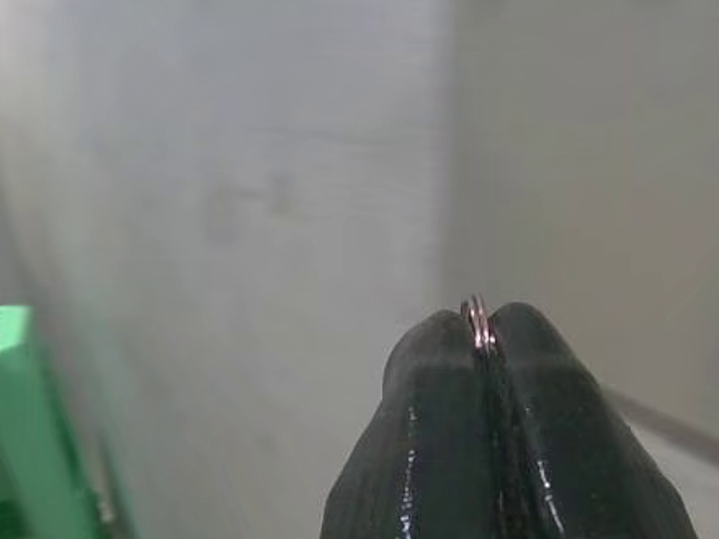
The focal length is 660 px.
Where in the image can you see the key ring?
[474, 319]

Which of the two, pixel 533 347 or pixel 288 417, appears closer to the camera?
pixel 533 347

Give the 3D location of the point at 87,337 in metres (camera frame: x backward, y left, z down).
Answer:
(-1.076, 0.423, 0.106)

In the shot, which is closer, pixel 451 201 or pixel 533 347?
pixel 533 347

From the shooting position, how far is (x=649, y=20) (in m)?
0.16

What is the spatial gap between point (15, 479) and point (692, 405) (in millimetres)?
978

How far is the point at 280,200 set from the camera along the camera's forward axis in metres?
0.38

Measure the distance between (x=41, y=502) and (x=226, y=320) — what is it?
2.106 ft

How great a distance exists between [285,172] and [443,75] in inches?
5.65

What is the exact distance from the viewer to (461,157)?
0.24 m

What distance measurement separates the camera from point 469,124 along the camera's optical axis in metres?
0.23

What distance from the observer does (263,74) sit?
36.3 centimetres

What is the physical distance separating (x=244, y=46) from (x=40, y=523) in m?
0.84

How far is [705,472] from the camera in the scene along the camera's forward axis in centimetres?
17.5

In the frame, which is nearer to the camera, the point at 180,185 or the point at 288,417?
the point at 288,417

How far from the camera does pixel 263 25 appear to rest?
0.35m

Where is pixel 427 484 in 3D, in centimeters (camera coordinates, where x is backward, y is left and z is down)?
(-6.1, -0.6, 2.0)

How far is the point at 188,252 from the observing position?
537 millimetres
